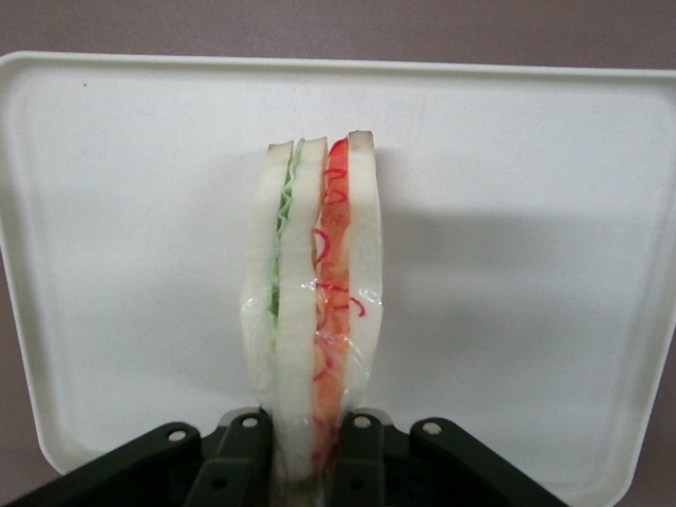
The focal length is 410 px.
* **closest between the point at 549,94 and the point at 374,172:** The point at 374,172
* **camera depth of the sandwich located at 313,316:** 0.138 metres
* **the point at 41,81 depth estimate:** 0.217 metres
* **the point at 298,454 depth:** 0.122 metres
